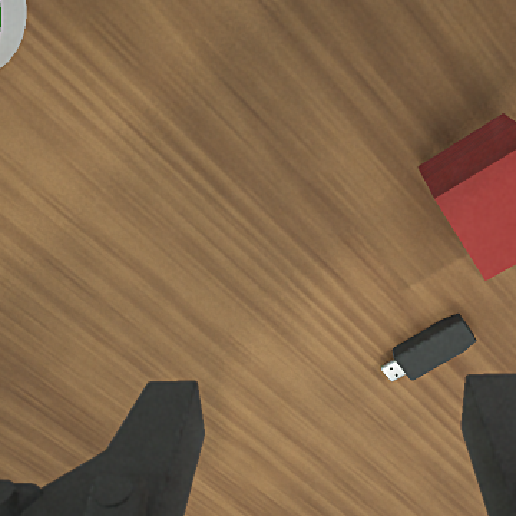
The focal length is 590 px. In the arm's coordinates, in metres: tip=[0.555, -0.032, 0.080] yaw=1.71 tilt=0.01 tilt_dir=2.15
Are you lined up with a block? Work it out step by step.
Block: at (500, 195)
Where the gripper would land: (324, 201)
Offset right in the picture ~ 0.049 m
Offset up in the picture ~ 0.011 m
Picture right, in the arm's axes = (cos(yaw), sin(yaw)) = (cos(1.71), sin(1.71)) = (-0.139, 0.990)
Picture up, in the arm's axes = (-sin(yaw), cos(yaw)) = (-0.990, -0.139)
Move = offset right * picture right + offset up * picture up = 0.049 * (-0.139, 0.990) + 0.011 * (-0.990, -0.139) = (-0.018, 0.047) m
Goal = tip + move = (0.555, -0.032) + (-0.018, 0.047) = (0.537, 0.015) m
Length of the move = sqrt((-0.018)**2 + 0.047**2) = 0.050 m
Lined up (within 0.02 m)? 0.050 >= 0.02, so no
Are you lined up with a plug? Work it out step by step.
Plug: at (429, 349)
Where the gripper would land: (324, 201)
Offset right in the picture ~ 0.036 m
Offset up in the picture ~ -0.054 m
Picture right, in the arm's axes = (cos(yaw), sin(yaw)) = (cos(1.71), sin(1.71)) = (-0.139, 0.990)
Picture up, in the arm's axes = (-sin(yaw), cos(yaw)) = (-0.990, -0.139)
Move = offset right * picture right + offset up * picture up = 0.036 * (-0.139, 0.990) + (-0.054) * (-0.990, -0.139) = (0.048, 0.043) m
Goal = tip + move = (0.555, -0.032) + (0.048, 0.043) = (0.603, 0.011) m
Length of the move = sqrt(0.048**2 + 0.043**2) = 0.064 m
Lined up (within 0.02 m)? 0.064 >= 0.02, so no
